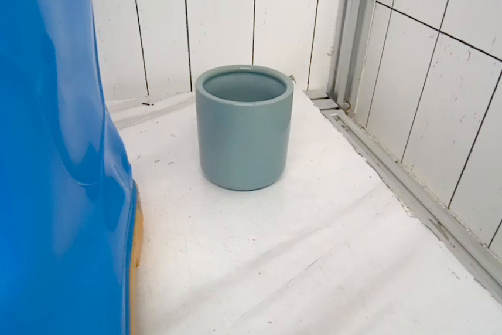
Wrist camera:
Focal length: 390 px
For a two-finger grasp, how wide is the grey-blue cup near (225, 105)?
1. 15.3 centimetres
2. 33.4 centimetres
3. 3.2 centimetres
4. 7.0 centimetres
4
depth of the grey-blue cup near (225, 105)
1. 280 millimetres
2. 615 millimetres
1
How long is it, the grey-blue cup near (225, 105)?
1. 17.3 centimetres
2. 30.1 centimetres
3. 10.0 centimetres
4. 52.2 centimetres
3
